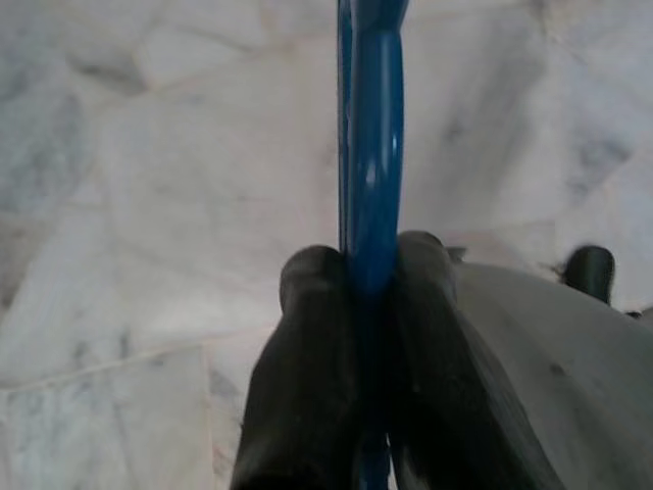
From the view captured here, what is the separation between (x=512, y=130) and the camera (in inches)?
23.57

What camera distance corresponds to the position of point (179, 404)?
655 mm

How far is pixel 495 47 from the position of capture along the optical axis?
23.16 inches

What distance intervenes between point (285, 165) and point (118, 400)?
1.519 ft

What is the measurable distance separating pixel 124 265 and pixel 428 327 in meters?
0.67

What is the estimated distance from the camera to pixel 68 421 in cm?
66.7

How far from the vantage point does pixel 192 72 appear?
606mm

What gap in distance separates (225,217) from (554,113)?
1.667 feet

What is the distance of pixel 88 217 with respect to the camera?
634 millimetres

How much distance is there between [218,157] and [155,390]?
383mm

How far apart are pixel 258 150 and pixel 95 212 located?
0.903 feet

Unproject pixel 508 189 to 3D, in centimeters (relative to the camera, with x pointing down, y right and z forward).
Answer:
(-9.0, 26.0, 60.6)

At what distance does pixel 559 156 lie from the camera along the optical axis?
1.973 feet

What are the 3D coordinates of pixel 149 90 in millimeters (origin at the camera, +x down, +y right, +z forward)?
(-241, -275, 612)

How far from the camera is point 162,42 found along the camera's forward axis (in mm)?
603

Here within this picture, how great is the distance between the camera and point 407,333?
0.06 meters

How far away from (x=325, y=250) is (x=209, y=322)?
597 millimetres

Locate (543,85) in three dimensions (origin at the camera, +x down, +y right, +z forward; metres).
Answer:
(-0.239, 0.305, 0.592)
